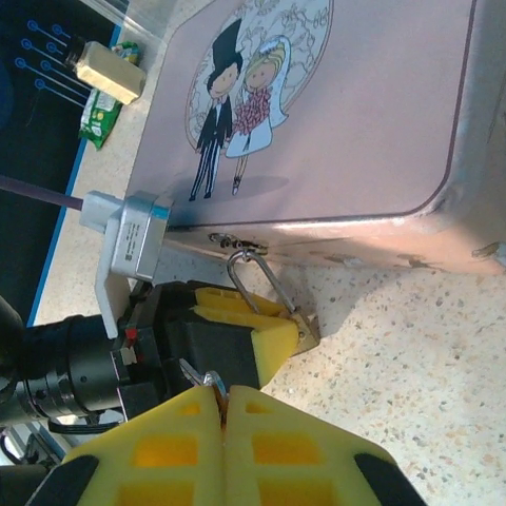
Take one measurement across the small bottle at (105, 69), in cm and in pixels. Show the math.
Physical size ≈ 5.1 cm
Edges: (96, 87), (114, 54)
Size in the image = √((114 − 96)² + (87 − 54)²) = 38 px
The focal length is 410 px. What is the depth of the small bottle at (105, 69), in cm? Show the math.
Distance = focal length × physical size ÷ size in the image = 410 × 5.1 ÷ 38 = 55.0 cm
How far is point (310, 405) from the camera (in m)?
0.244
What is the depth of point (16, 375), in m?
0.223
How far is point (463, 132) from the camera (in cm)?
13.2
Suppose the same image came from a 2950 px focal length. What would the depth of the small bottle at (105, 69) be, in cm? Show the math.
Distance = focal length × physical size ÷ size in the image = 2950 × 5.1 ÷ 38 = 395.9 cm
